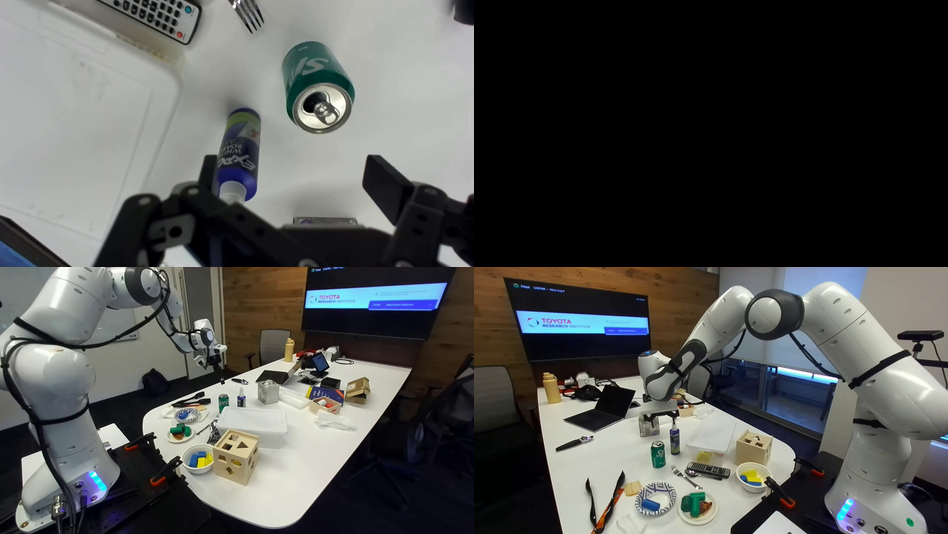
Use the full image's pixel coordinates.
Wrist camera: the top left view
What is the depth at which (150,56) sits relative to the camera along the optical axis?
0.806 feet

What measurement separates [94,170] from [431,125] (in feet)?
1.46

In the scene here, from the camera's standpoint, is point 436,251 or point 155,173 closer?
point 436,251

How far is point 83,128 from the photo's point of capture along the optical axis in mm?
293

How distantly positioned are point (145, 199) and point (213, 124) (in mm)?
304

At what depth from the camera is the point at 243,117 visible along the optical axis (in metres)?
0.36

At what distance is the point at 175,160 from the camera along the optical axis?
0.46m

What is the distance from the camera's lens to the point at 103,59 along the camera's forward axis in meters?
0.24

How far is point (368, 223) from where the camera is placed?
0.50 m

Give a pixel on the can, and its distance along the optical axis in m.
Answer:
(312,74), 0.248 m

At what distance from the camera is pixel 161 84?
25.1cm

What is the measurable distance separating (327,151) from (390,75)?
137 mm

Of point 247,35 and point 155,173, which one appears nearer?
point 247,35

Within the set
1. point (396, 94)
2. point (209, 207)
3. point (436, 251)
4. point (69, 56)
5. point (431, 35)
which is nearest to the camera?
point (436, 251)

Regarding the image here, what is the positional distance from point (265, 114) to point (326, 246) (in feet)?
1.02

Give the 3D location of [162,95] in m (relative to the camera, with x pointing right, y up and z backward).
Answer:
(-0.073, 0.037, -0.257)

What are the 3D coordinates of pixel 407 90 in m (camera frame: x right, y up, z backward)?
(0.217, 0.058, -0.352)

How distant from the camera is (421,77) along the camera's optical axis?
1.116ft

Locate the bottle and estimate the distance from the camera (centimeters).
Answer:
(240,148), 30.6 centimeters
